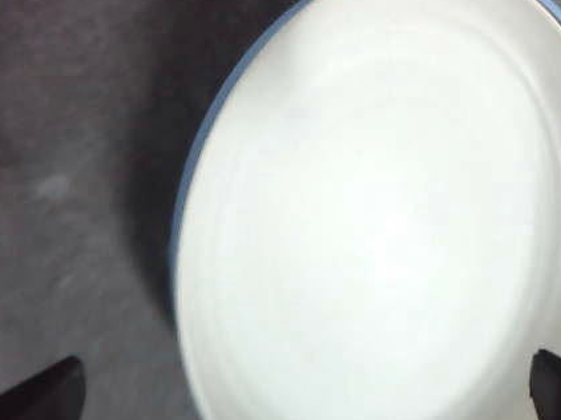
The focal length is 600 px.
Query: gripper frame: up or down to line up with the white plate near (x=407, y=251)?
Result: down
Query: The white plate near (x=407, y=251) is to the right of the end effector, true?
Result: Yes.
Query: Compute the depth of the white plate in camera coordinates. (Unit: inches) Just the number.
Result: 9.7
